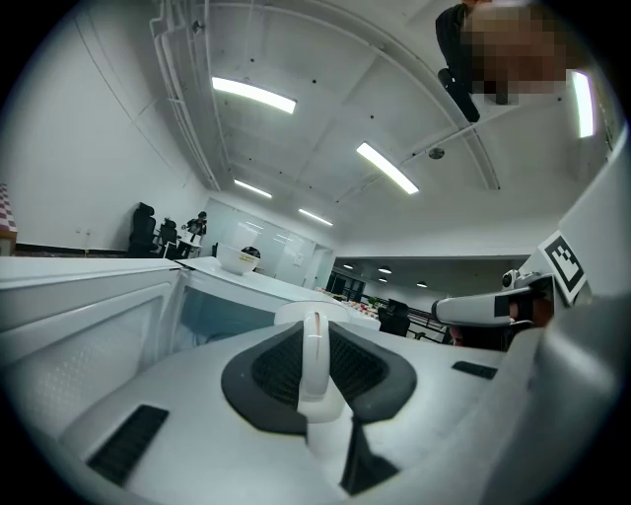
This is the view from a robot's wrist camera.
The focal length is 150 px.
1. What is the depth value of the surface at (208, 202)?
4.51 m
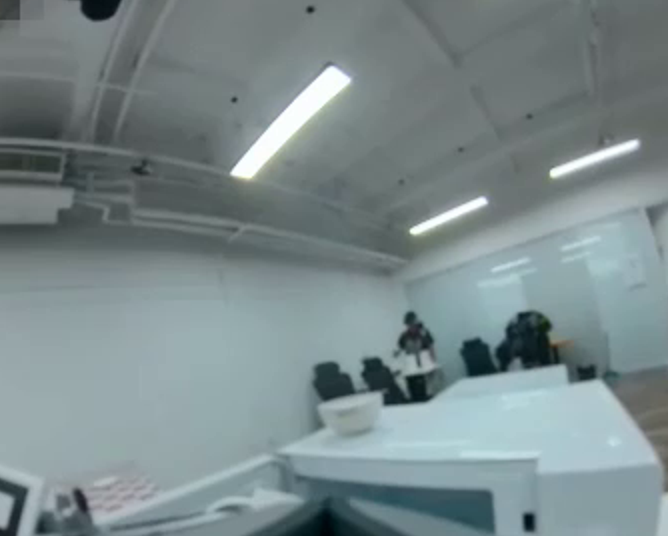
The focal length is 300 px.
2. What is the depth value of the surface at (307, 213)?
4.55 m
